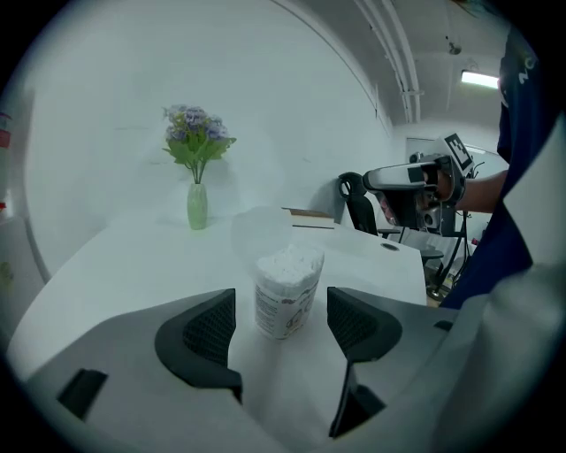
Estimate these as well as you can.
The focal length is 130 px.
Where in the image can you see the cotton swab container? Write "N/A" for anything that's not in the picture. x=287, y=270
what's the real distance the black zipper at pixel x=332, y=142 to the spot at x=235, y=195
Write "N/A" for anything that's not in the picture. N/A
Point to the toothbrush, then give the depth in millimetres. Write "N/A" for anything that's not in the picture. N/A
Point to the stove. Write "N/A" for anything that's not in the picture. N/A
